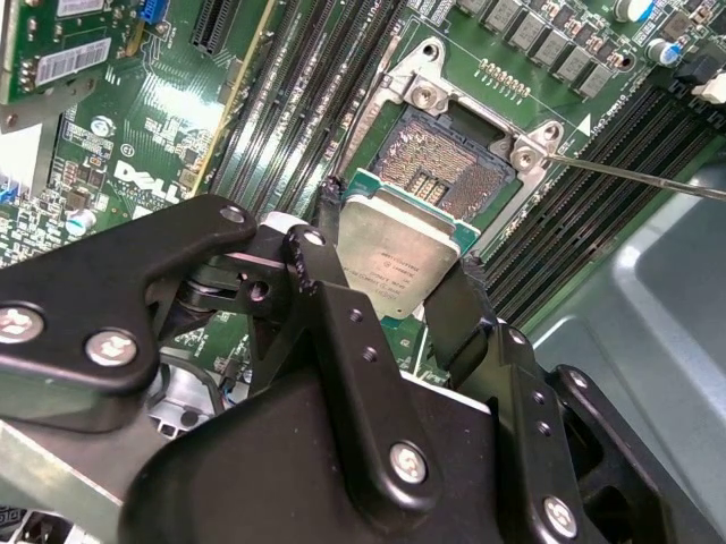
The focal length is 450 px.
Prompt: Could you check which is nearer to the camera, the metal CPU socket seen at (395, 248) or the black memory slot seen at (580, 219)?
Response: the metal CPU socket

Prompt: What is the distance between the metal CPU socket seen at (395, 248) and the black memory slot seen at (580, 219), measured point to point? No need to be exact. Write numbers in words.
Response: nine centimetres

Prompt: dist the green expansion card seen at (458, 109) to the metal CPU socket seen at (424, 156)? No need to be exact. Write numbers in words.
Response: two centimetres

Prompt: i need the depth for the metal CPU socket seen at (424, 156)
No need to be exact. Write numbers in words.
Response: seventeen centimetres

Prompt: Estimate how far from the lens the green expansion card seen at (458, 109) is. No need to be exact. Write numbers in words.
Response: sixteen centimetres

